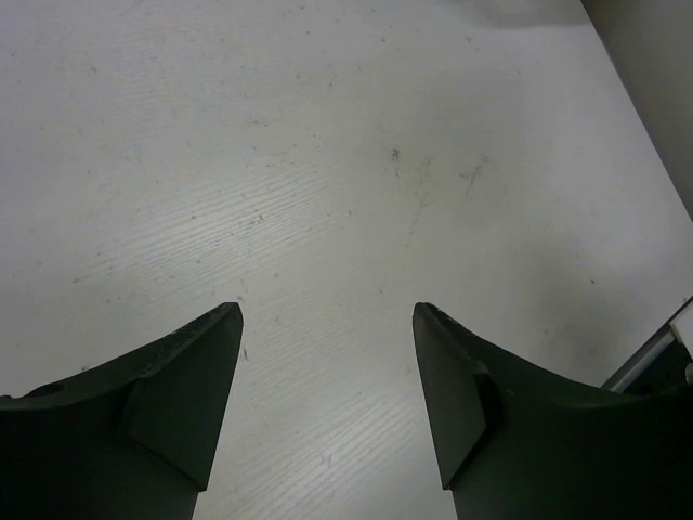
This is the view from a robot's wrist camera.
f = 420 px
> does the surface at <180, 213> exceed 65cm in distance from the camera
no
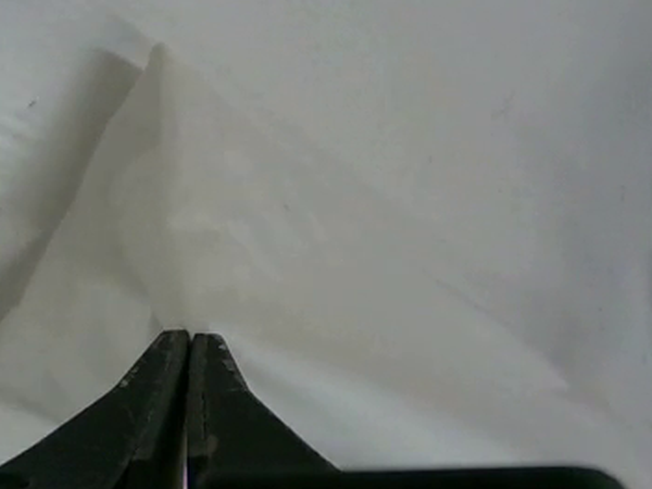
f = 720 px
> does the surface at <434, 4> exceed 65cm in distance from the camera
no
